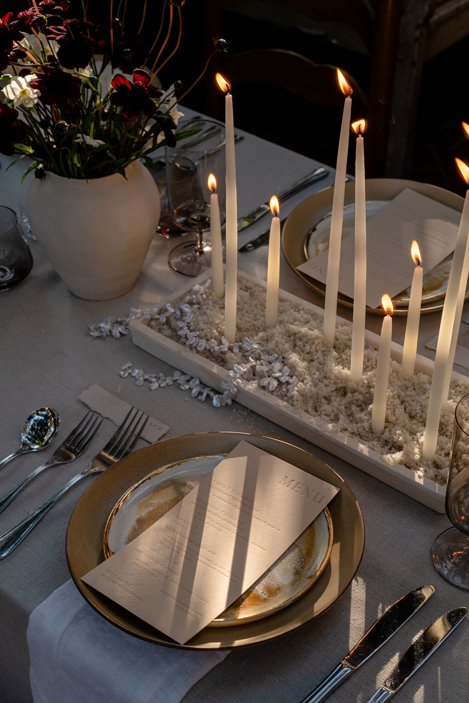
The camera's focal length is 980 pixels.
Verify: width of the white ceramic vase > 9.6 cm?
Yes.
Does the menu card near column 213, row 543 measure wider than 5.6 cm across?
Yes.
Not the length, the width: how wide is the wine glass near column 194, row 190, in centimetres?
7.0 cm.
